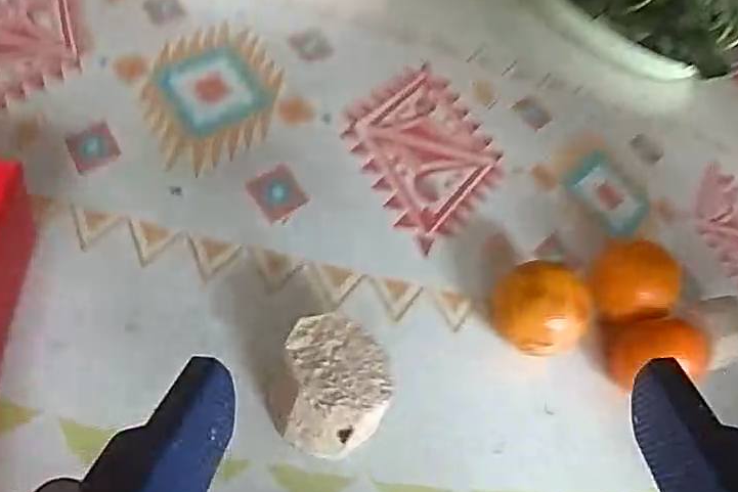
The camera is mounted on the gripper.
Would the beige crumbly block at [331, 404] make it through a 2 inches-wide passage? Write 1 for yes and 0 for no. 1
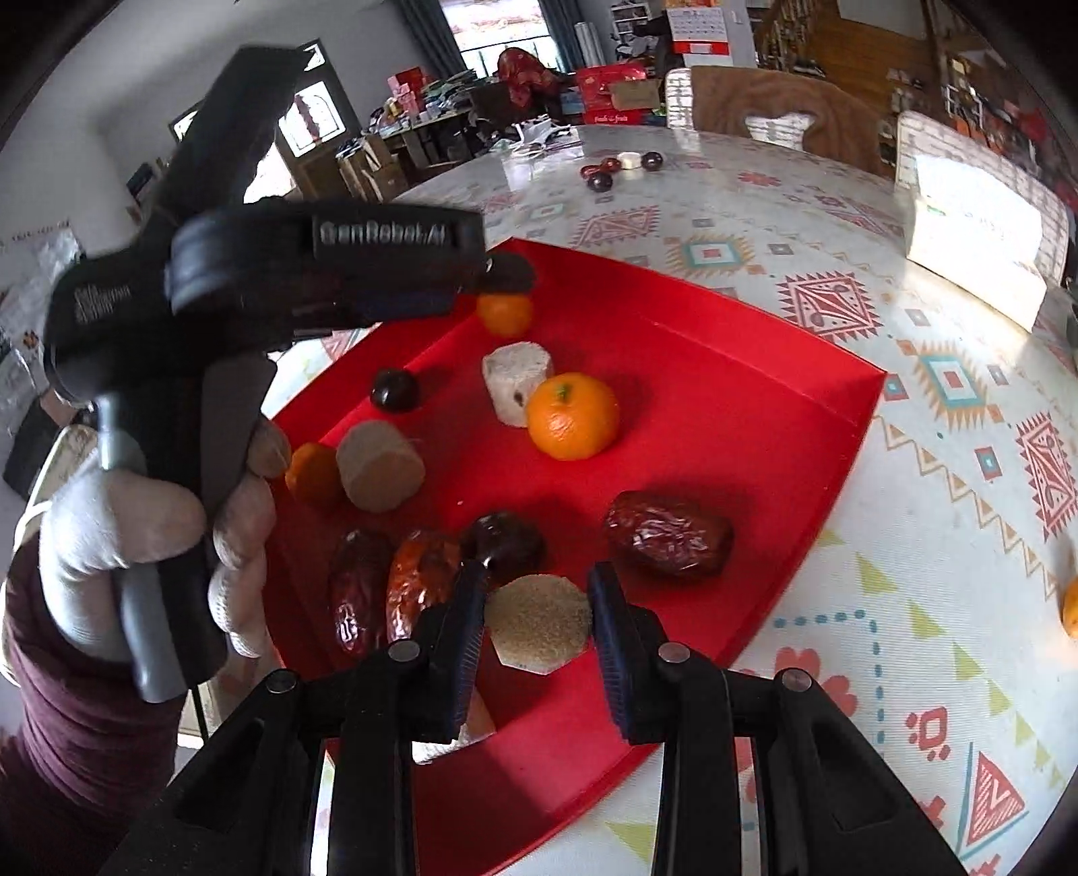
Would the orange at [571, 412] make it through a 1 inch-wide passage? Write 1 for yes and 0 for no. 0
